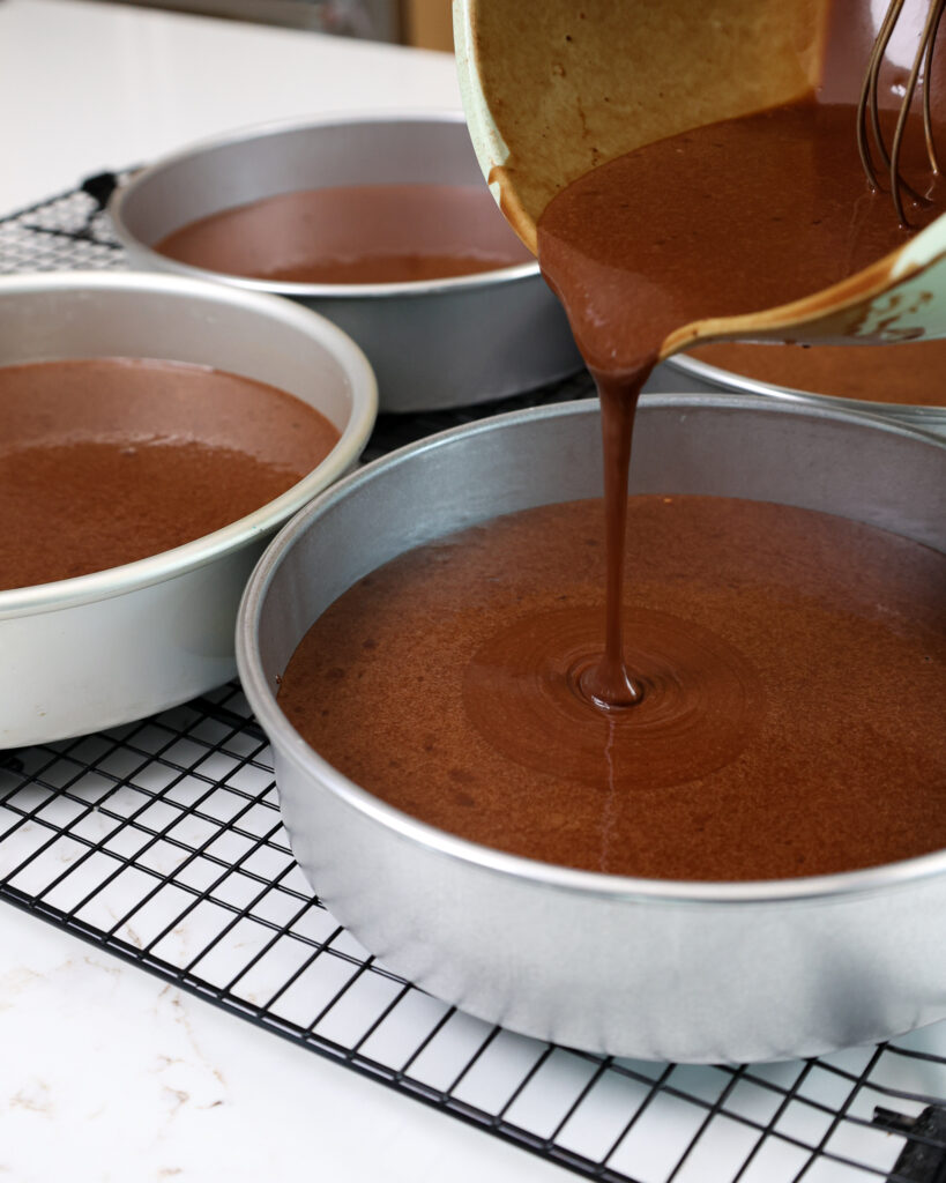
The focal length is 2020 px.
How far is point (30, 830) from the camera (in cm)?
69.9
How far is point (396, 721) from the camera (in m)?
0.690
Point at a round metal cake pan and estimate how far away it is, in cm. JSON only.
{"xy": [380, 317], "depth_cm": 84.8}
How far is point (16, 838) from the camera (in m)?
0.696
